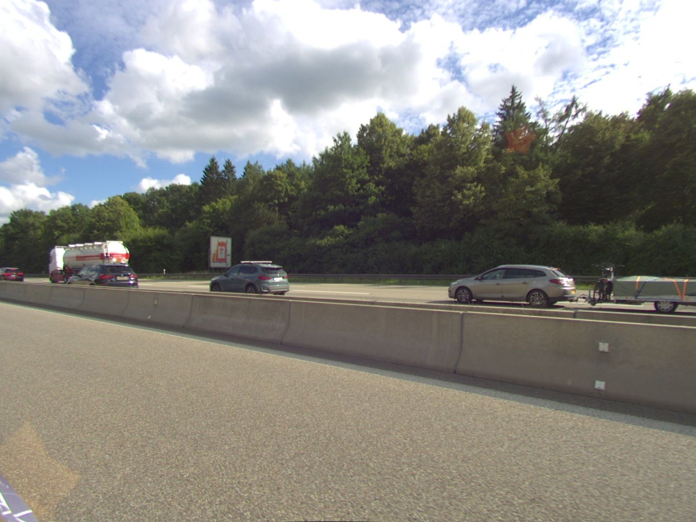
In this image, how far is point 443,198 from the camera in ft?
131

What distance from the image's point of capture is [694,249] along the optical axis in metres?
27.2

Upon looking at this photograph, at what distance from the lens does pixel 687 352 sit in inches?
180

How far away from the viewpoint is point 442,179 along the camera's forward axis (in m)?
41.6

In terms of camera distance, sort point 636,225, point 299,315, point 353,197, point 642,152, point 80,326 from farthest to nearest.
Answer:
point 353,197 > point 642,152 > point 636,225 > point 80,326 > point 299,315

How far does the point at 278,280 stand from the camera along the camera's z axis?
18478 mm

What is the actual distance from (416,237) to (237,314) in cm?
4305

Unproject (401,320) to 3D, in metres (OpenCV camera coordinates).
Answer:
(0.81, 0.88, 6.63)

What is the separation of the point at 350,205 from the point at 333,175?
996cm

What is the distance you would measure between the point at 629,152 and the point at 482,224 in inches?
537

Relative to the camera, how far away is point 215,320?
971 cm

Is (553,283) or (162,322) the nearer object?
(162,322)

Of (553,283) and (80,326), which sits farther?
(553,283)

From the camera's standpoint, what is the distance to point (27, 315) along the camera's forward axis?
13.8 m

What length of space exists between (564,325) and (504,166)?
3964cm

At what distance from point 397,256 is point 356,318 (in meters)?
33.3

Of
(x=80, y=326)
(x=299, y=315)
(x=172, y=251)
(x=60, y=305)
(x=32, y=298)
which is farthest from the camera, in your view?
(x=172, y=251)

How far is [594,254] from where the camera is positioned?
31.4 metres

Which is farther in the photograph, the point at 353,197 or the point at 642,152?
the point at 353,197

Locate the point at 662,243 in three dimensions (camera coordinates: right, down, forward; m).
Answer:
(19.78, -1.08, 28.06)

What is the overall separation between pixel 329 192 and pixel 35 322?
156 ft

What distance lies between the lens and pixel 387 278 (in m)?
34.7

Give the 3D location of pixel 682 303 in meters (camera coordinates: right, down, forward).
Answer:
(9.68, 1.21, 12.96)
